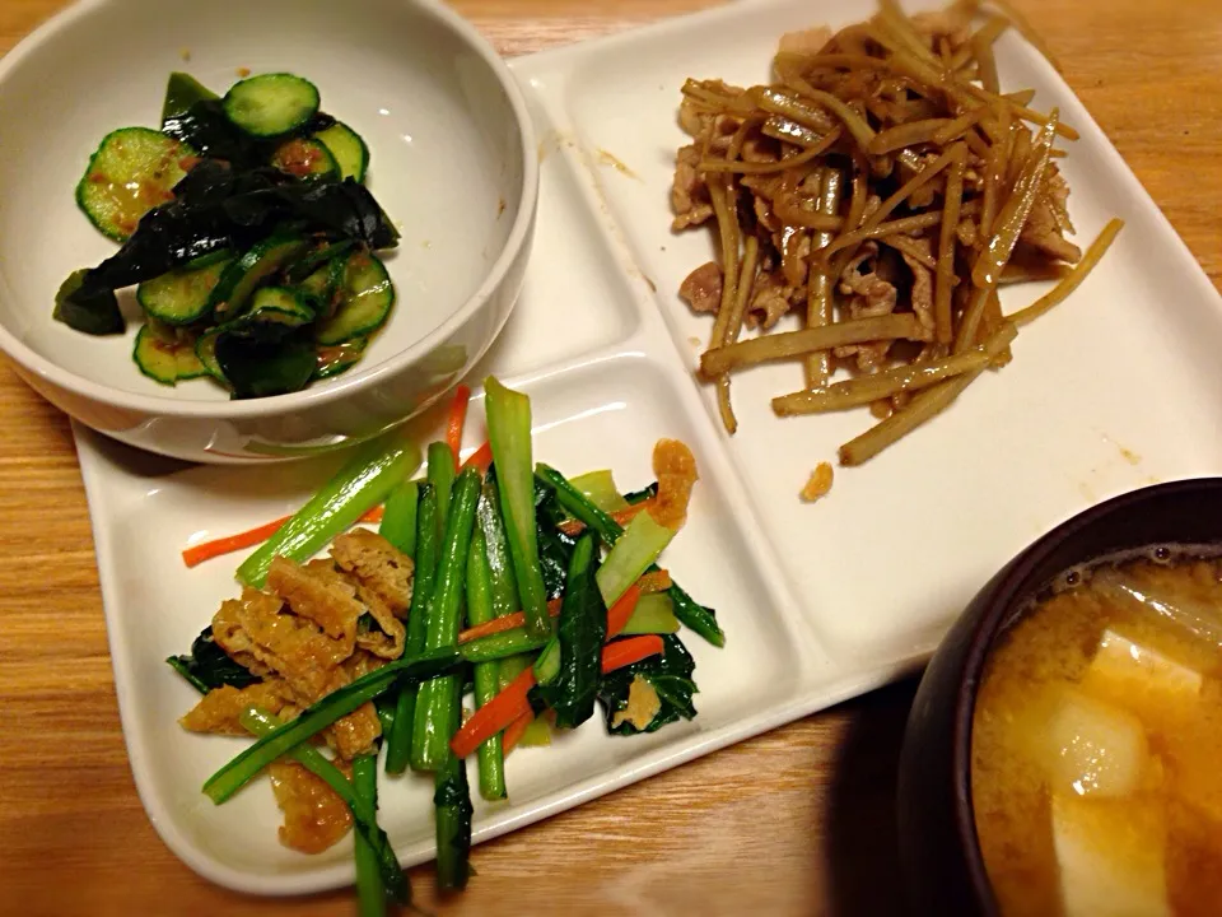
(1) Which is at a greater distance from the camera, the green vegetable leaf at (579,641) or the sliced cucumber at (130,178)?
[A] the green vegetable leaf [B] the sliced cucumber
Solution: B
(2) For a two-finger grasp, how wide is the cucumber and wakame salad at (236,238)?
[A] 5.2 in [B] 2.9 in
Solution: B
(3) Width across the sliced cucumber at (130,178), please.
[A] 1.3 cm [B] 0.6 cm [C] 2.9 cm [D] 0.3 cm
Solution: C
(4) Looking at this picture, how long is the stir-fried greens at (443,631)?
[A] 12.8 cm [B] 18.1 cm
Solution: A
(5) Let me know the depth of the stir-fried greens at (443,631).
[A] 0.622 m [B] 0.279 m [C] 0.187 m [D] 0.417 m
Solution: B
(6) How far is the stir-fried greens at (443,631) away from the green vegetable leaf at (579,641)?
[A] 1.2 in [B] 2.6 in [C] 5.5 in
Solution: A
